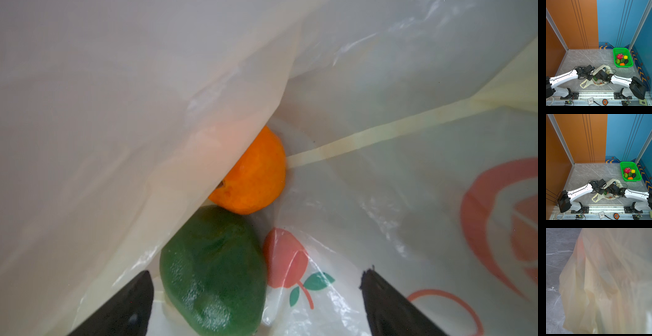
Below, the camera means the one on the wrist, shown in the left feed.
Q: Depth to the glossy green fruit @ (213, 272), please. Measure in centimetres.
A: It's roughly 13.8 centimetres from the lens.
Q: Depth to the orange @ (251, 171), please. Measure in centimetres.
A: It's roughly 13.0 centimetres from the lens.
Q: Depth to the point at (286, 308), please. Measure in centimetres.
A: It's roughly 15.6 centimetres from the lens.
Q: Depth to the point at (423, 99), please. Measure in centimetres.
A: It's roughly 11.6 centimetres from the lens.
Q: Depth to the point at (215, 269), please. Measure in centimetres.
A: It's roughly 13.8 centimetres from the lens.
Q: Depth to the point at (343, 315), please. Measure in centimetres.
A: It's roughly 13.8 centimetres from the lens.
